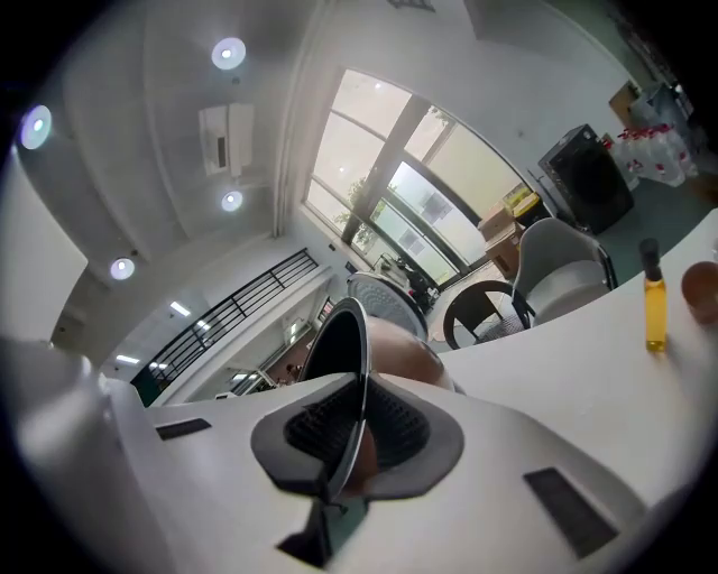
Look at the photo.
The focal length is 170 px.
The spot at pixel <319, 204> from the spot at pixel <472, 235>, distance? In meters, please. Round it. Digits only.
4.6

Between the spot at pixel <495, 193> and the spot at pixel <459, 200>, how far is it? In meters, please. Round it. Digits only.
0.7

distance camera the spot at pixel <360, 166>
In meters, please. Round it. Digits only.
3.5

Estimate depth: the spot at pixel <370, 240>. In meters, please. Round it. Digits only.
4.7

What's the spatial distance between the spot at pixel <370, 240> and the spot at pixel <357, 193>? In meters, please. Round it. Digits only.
1.3

